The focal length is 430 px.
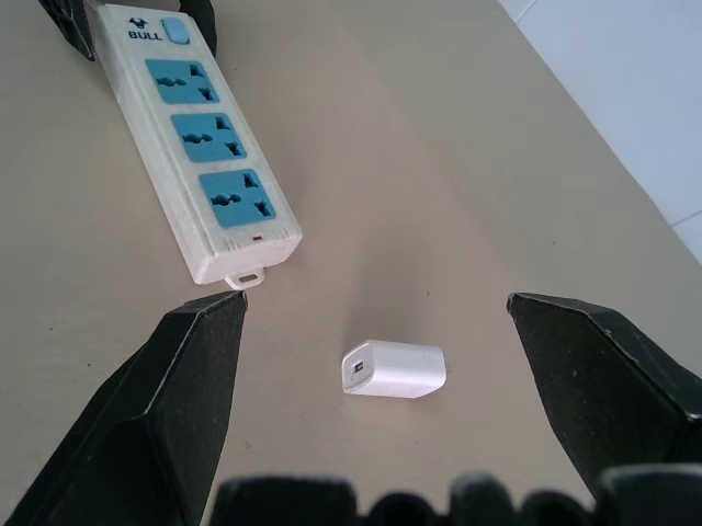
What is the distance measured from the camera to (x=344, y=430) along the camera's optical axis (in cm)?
23.8

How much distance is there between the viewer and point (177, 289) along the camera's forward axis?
0.739ft

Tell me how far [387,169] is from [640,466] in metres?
0.311

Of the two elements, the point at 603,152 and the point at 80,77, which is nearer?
the point at 80,77

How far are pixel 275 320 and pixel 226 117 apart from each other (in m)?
0.119

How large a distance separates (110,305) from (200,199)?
6.6cm

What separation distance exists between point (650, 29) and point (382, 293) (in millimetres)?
480

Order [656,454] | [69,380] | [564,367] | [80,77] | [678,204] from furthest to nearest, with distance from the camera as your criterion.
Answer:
1. [678,204]
2. [80,77]
3. [69,380]
4. [564,367]
5. [656,454]

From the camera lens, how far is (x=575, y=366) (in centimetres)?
7.7

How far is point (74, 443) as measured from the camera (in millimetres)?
56

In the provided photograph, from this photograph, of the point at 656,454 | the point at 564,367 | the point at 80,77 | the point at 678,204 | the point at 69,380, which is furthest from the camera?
the point at 678,204

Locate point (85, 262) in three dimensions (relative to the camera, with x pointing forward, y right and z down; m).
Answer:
(0.210, -0.127, 0.001)

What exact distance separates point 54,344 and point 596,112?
2.056 feet

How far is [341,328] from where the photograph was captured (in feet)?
0.877

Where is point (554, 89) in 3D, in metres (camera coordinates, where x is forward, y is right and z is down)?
(0.606, 0.294, -0.242)

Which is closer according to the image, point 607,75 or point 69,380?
point 69,380

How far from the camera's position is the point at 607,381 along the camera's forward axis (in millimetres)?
69

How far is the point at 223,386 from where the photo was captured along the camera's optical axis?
0.285 ft

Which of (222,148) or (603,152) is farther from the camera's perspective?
(603,152)

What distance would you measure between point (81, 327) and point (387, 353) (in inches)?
5.79

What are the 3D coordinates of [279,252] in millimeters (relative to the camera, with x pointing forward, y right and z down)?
(237, -36, -5)

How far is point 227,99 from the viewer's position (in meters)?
0.254

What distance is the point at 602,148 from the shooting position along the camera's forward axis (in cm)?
59.4
